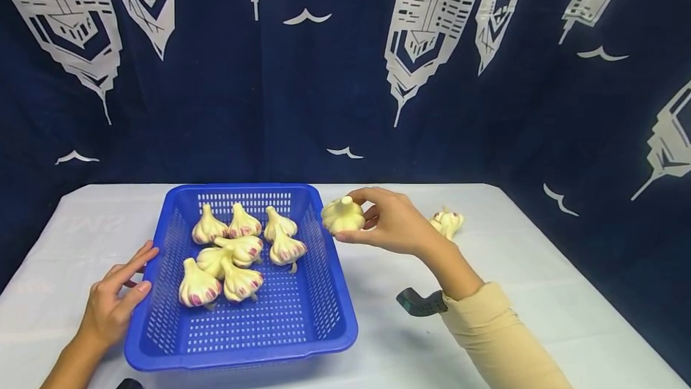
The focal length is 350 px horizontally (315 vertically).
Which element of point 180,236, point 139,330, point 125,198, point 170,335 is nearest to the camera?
point 139,330

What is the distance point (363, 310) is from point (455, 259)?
0.709 feet

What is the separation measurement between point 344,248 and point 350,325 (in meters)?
0.257

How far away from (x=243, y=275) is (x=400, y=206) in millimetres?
260

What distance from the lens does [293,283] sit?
1.907ft

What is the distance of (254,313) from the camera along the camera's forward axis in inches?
20.58

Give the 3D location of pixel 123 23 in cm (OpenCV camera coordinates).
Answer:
(-33.6, -28.9, 50.0)

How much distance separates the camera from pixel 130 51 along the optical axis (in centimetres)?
52.7

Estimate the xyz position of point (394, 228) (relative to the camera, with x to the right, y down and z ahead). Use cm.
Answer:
(5.9, 4.6, 43.2)

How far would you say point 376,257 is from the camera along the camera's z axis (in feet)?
2.200

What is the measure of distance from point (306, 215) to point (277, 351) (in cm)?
28.9

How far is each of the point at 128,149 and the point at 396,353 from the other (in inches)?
24.93

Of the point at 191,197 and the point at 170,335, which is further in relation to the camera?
the point at 191,197

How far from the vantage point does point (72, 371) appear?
0.357m

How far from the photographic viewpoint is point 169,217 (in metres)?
0.535

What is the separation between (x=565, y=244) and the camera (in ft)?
2.476

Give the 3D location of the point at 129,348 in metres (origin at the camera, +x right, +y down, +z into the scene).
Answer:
(-0.233, 0.186, 0.356)

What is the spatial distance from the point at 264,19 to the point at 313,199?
34.3 cm

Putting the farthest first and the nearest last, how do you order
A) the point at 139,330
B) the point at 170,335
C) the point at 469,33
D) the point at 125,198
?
the point at 125,198 → the point at 469,33 → the point at 170,335 → the point at 139,330

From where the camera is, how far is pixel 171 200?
0.558 m

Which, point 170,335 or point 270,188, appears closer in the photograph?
point 170,335

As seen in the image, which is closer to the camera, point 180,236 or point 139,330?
point 139,330

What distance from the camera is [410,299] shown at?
44.7 cm
